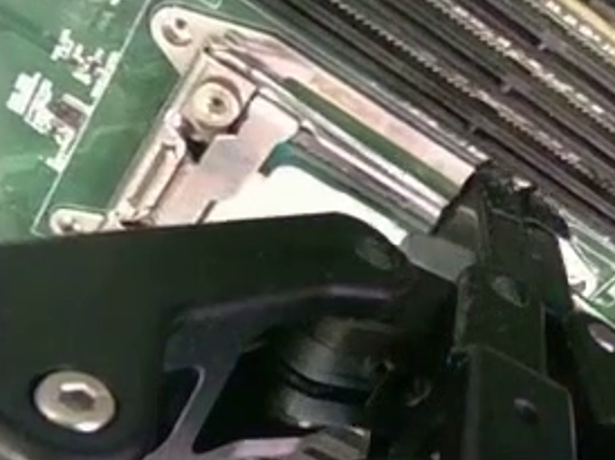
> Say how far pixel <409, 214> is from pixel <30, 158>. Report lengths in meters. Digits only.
0.080
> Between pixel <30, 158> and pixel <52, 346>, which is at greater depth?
pixel <30, 158>
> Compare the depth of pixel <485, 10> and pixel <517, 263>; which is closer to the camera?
pixel <517, 263>
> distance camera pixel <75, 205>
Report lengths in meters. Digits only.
0.199
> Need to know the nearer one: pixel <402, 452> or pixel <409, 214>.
pixel <402, 452>
